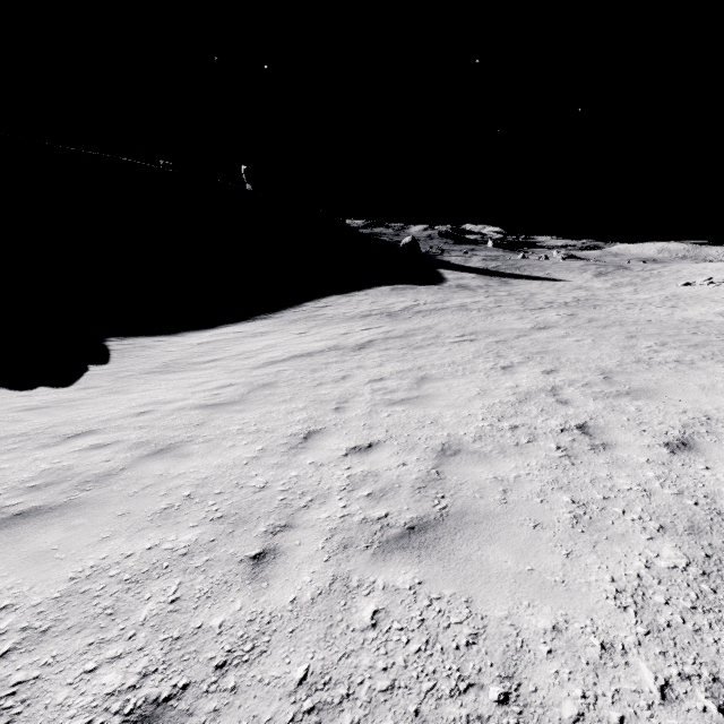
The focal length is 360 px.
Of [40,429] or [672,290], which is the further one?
[672,290]

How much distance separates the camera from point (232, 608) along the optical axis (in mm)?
2623

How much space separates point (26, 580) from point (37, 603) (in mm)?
370

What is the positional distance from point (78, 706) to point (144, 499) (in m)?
2.31

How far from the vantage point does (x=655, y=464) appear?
14.1 ft

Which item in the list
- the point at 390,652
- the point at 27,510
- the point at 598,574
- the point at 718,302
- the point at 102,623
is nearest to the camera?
the point at 390,652

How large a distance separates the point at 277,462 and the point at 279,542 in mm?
1688

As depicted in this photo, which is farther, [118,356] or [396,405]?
[118,356]

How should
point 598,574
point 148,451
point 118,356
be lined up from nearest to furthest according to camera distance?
point 598,574 → point 148,451 → point 118,356

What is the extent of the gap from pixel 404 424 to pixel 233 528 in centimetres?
323

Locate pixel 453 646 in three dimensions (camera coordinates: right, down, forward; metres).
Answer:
(0.57, 1.78, 2.26)

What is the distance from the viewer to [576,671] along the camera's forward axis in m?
2.08

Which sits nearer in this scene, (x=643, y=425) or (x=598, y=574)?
(x=598, y=574)

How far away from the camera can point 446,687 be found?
203 centimetres

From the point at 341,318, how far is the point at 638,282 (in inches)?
1307

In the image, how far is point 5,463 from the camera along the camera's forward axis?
17.0 ft

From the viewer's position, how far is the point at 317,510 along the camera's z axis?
3766mm

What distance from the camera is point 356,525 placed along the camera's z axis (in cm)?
347

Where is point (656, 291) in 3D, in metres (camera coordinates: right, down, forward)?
(24.07, -5.77, 29.56)

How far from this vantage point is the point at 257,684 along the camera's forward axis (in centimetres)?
209

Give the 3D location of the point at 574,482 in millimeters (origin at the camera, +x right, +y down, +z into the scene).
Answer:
(2344, 1331, 4000)

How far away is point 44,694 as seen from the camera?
206 cm

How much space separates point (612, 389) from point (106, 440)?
9.25 m
